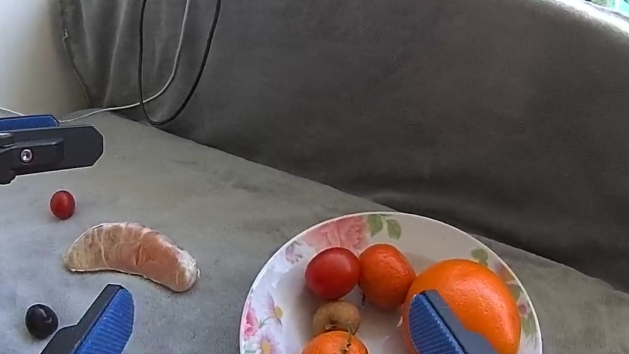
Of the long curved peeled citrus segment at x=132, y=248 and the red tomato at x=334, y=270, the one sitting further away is the long curved peeled citrus segment.
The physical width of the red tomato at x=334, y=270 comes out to 3.3 centimetres.
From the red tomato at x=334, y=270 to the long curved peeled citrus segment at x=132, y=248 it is 14.5 centimetres.
